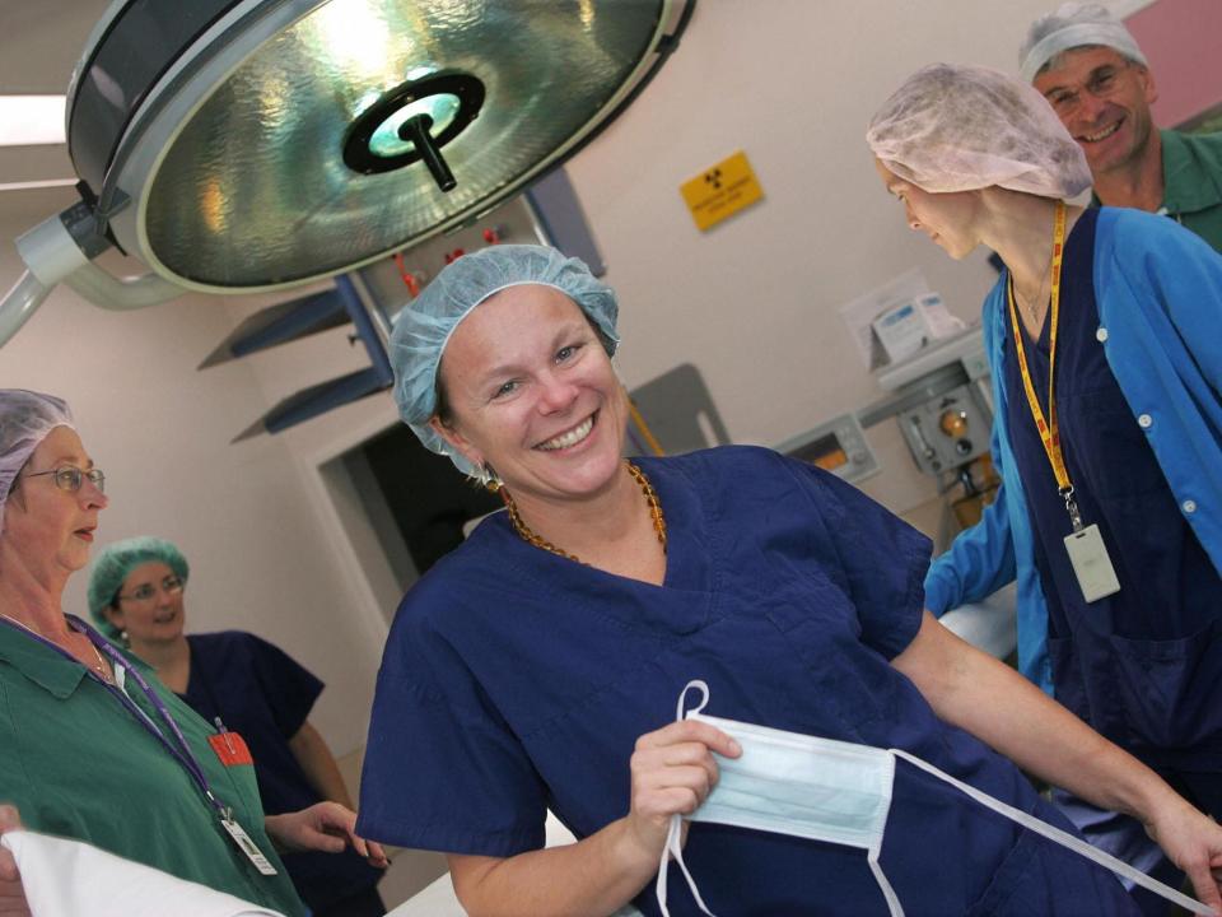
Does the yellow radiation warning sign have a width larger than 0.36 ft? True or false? True.
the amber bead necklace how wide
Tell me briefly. The width of the amber bead necklace is 0.5 ft.
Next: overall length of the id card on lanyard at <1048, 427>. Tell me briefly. The longest side of the id card on lanyard at <1048, 427> is approximately 1.6 ft.
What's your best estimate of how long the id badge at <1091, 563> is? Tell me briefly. Judging from the image, the id badge at <1091, 563> is about 0.3 ft long.
